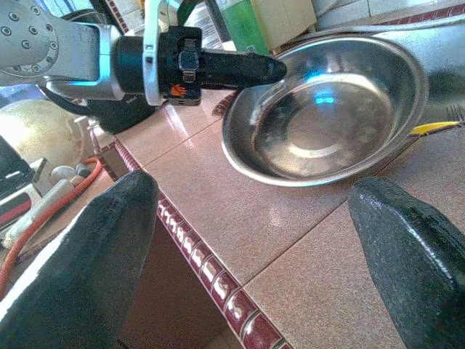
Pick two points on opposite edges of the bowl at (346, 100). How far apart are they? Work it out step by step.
Actual size ≈ 14.8 cm
Opposite edges: (226, 155), (421, 67)
Size in pixels = sqrt((421 - 226)^2 + (155 - 67)^2) = 214 px
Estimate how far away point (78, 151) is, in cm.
93.9
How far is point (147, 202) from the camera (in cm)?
8.4
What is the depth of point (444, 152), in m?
0.182
